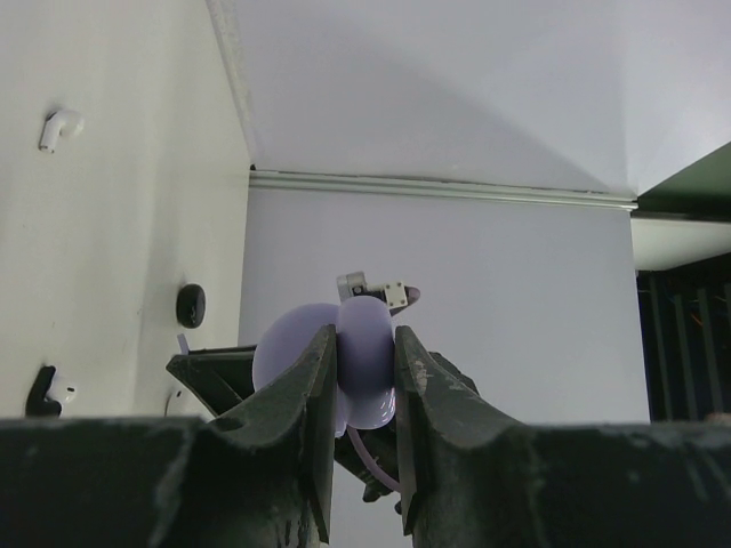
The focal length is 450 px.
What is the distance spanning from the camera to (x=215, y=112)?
0.608 metres

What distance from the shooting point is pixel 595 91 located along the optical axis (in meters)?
0.711

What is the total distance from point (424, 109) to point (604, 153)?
41.2cm

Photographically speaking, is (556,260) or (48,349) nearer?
(48,349)

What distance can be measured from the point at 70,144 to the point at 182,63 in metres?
0.243

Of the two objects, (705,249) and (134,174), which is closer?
(134,174)

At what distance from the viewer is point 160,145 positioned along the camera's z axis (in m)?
0.403

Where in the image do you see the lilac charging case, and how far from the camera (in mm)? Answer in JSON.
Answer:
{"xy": [366, 371], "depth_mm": 137}

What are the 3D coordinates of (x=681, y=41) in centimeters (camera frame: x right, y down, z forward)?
(42.3, -31.7, 60.4)

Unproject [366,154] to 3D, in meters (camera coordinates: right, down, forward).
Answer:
(-0.013, -0.243, 0.914)

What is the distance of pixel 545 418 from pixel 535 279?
1.011 ft

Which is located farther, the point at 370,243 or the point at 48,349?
the point at 370,243

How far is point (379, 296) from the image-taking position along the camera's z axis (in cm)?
34.1

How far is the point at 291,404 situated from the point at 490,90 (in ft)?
2.412

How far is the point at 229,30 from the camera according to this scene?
0.588 m

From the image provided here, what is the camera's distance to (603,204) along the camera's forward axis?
1.078 m

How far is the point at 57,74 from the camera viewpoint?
9.45 inches

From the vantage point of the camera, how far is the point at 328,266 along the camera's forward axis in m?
0.969
